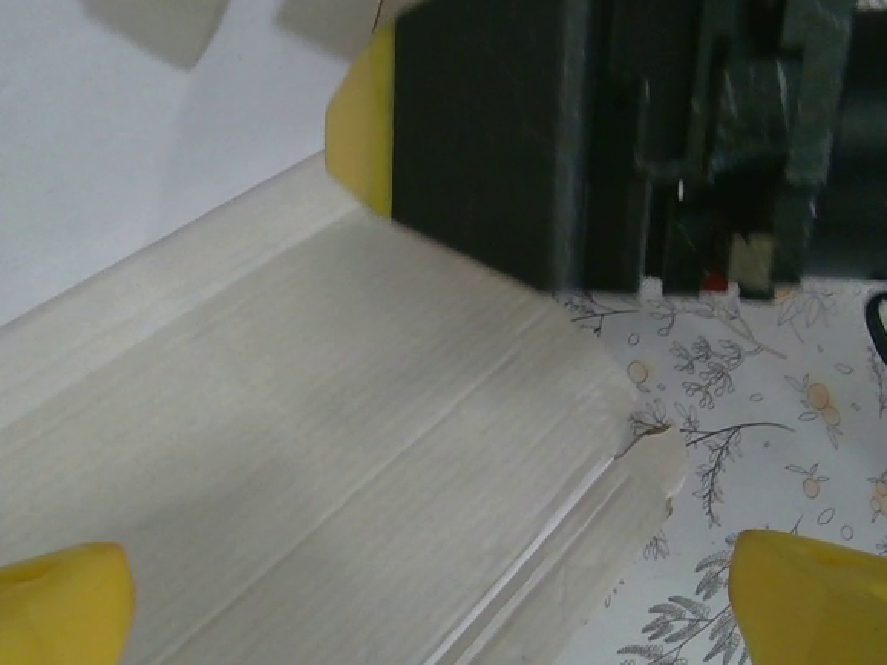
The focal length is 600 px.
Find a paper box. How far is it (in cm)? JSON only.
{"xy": [319, 438], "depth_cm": 19.0}
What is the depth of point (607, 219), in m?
0.100
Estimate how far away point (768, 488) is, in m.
0.237
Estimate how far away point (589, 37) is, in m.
0.093
